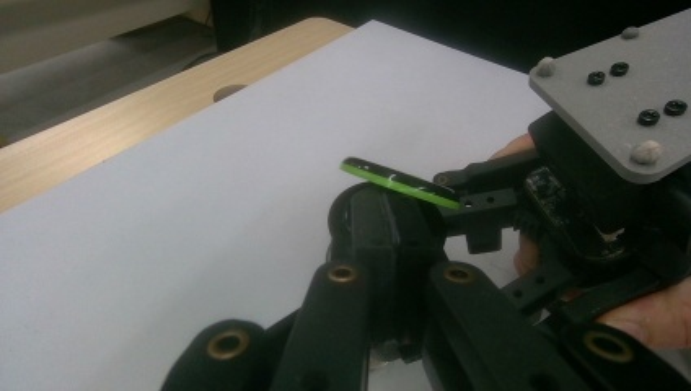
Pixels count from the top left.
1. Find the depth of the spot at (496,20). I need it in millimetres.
Approximately 497 millimetres.
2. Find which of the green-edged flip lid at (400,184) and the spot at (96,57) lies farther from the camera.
Farther: the spot at (96,57)
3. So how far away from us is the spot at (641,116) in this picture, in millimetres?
91 millimetres.
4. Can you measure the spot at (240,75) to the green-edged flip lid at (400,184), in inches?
I get 14.1 inches.
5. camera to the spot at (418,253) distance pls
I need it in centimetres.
7.9 centimetres.
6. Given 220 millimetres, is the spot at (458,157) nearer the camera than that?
no
